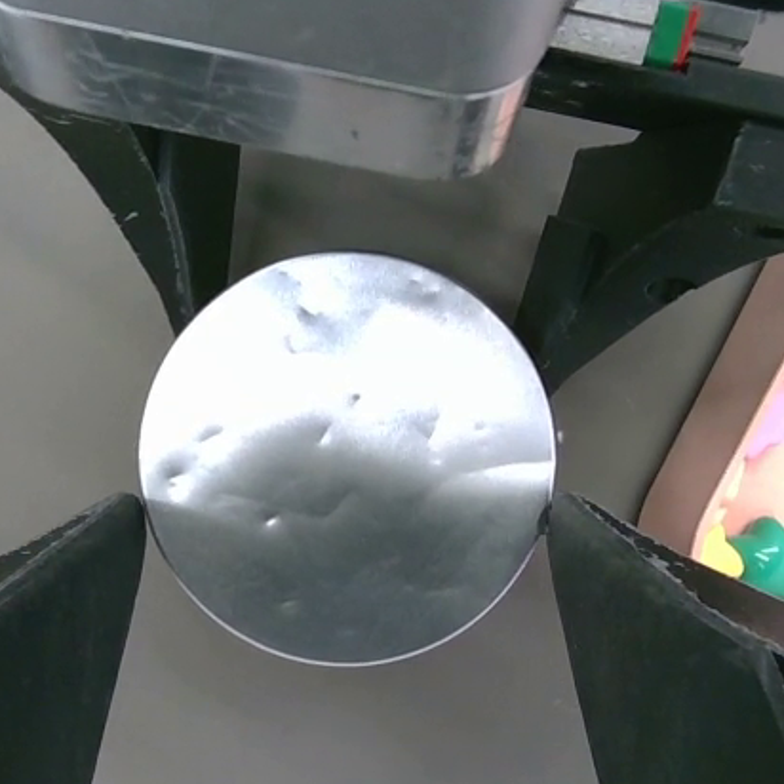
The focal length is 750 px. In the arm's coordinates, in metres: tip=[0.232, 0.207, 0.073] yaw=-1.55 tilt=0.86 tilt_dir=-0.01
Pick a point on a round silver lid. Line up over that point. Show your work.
Round silver lid: at (347, 451)
Where the gripper would land: (342, 520)
Gap right in the image ~ 0.001 m
Gap up in the image ~ 0.014 m
Image right, in the arm's axes = (cos(yaw), sin(yaw)) = (cos(-1.55), sin(-1.55)) = (0.021, -1.000)
Image up, in the arm's axes = (-sin(yaw), cos(yaw)) = (1.000, 0.021)
Move = gap right * image right + gap up * image up = 0.001 * (0.021, -1.000) + 0.014 * (1.000, 0.021) = (0.014, -0.001) m
New position = tip + move = (0.232, 0.207) + (0.014, -0.001) = (0.246, 0.206) m
Length of the move = sqrt(0.014**2 + (-0.001)**2) = 0.014 m
Lined up to begin with (within 0.02 m)? 0.014 < 0.02, so yes
